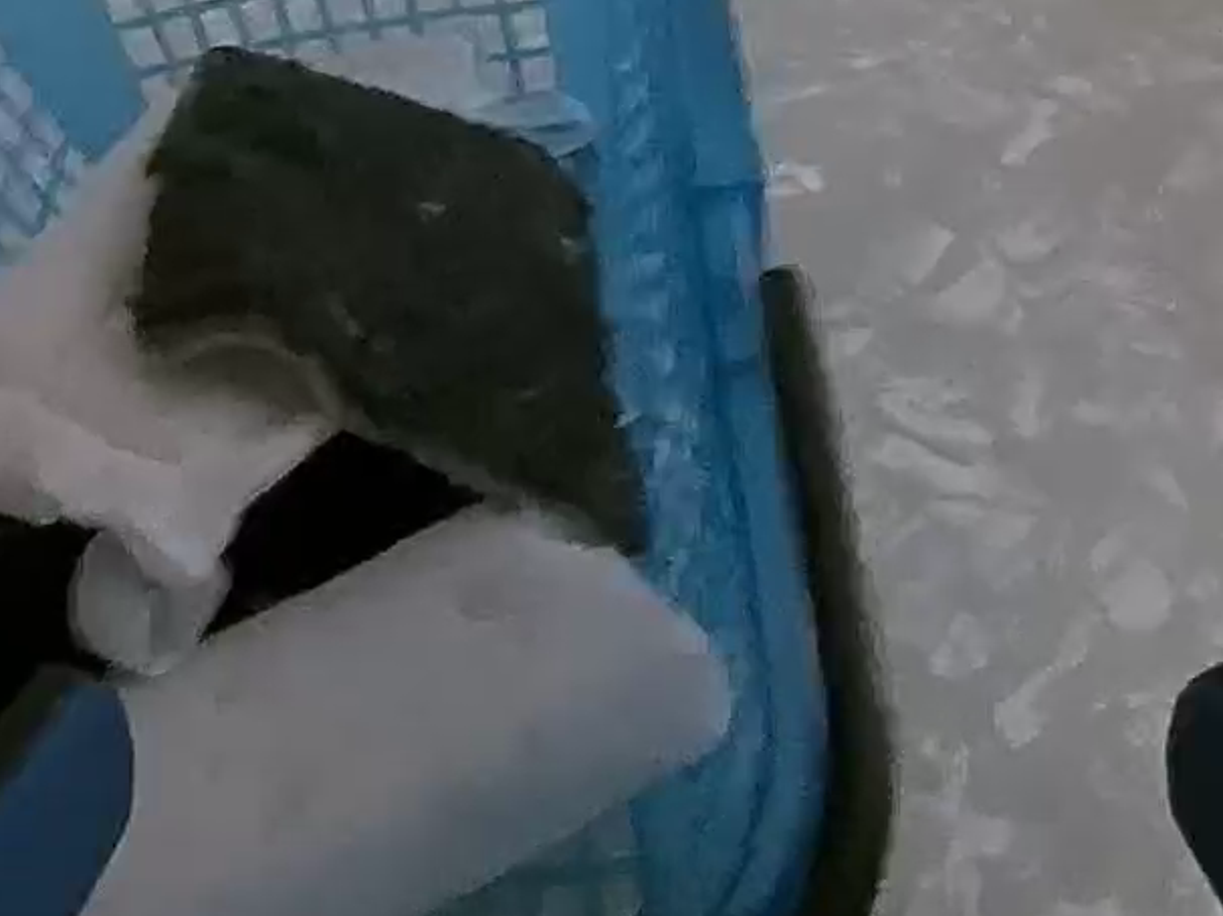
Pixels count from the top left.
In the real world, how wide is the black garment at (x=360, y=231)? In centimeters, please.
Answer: 8.2cm.
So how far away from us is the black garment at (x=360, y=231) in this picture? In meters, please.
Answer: 0.188m.
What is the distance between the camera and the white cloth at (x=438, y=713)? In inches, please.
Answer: 5.7in.
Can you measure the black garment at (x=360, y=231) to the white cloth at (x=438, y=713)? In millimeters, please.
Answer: 78mm.
